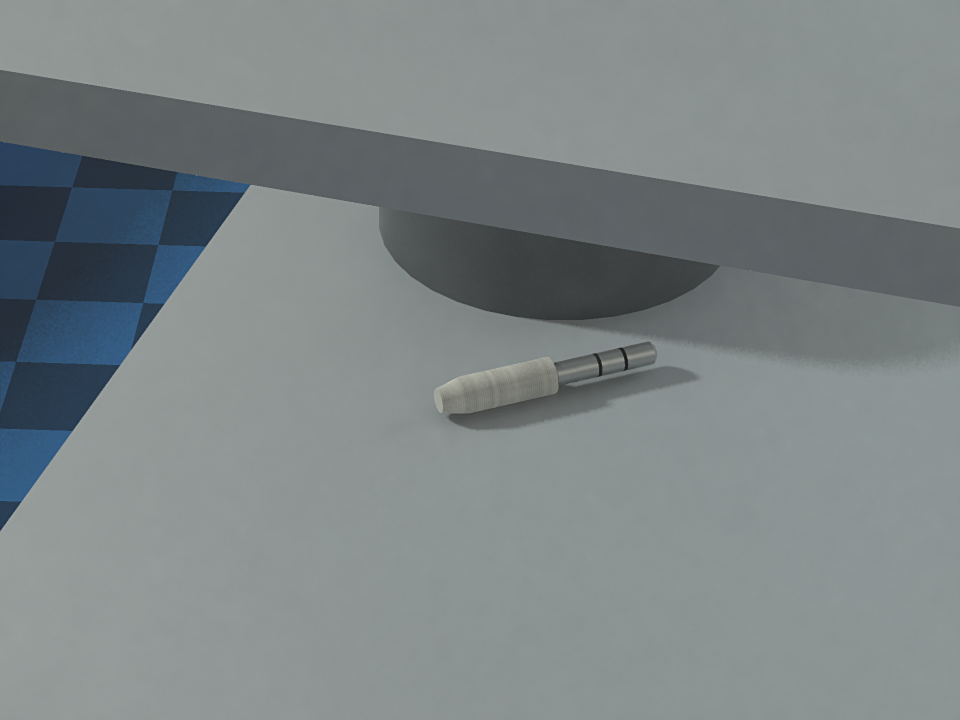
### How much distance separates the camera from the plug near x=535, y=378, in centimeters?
Depth: 67.6 centimeters.

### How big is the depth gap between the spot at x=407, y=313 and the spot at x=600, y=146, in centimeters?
Approximately 28.1 centimeters.

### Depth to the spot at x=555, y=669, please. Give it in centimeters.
Looks like 59.6 centimeters.

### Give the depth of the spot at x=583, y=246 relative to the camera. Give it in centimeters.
Roughly 69.9 centimeters from the viewpoint.

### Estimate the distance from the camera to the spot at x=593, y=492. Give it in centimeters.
65.0 centimeters.

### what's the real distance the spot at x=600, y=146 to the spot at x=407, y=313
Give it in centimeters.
It's about 28.5 centimeters.

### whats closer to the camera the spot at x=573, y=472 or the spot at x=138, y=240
That would be the spot at x=573, y=472.

